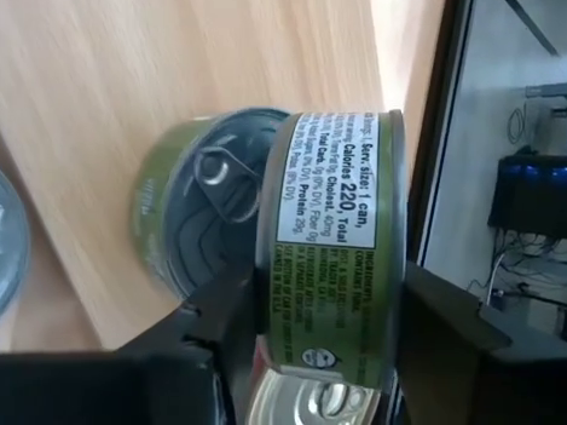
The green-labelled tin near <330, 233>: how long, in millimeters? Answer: 69 mm
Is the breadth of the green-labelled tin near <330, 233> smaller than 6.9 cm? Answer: yep
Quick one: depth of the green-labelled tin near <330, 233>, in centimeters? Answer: 8.9 cm
